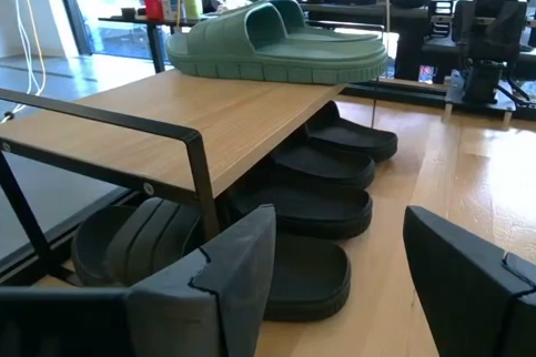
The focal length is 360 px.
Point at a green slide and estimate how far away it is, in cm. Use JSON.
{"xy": [238, 46], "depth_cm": 36.3}
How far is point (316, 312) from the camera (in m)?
0.281
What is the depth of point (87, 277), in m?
0.313
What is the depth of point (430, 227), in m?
0.087
